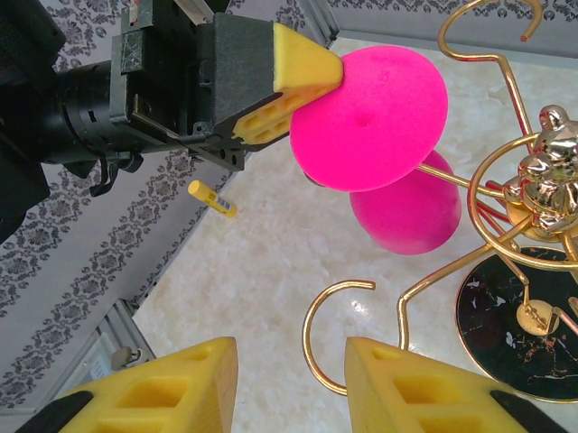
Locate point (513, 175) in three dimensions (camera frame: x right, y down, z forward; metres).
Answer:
(0.283, -0.057, 0.445)

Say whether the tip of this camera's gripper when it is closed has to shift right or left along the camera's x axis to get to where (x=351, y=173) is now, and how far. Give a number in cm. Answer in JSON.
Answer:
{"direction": "right", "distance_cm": 2.8}

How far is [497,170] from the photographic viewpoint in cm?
45.8

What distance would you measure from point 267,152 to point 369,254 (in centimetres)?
30.6

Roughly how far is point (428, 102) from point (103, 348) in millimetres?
759

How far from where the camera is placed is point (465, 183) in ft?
0.587

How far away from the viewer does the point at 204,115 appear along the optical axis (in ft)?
0.609

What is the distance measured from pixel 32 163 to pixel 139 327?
1.739 ft

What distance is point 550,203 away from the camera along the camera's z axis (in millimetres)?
137

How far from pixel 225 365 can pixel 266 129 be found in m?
0.146

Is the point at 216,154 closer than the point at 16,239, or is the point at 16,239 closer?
the point at 216,154

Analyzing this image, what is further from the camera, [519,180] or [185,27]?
[185,27]

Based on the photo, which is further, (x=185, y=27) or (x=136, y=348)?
(x=136, y=348)

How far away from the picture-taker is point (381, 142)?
163mm

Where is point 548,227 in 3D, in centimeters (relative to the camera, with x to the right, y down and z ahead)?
(10.5, 0.3, 14.2)

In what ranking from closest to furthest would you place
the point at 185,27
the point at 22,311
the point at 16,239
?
the point at 185,27 < the point at 16,239 < the point at 22,311

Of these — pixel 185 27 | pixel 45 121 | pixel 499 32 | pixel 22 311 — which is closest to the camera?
pixel 185 27

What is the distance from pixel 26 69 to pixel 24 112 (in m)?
0.033

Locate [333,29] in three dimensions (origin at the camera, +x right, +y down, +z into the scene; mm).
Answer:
(96, -411, 759)

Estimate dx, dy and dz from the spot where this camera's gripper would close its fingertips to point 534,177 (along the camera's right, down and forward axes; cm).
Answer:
(9.1, -5.1, 3.8)

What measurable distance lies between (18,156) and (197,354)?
19.9 cm

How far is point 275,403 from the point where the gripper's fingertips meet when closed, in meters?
0.442

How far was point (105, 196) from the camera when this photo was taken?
0.633 m

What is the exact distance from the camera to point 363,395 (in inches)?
2.94

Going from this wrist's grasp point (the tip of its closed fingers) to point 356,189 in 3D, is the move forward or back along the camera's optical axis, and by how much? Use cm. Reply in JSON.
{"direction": "forward", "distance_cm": 6.8}

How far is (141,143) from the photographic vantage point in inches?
8.21

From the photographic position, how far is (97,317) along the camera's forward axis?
0.730m
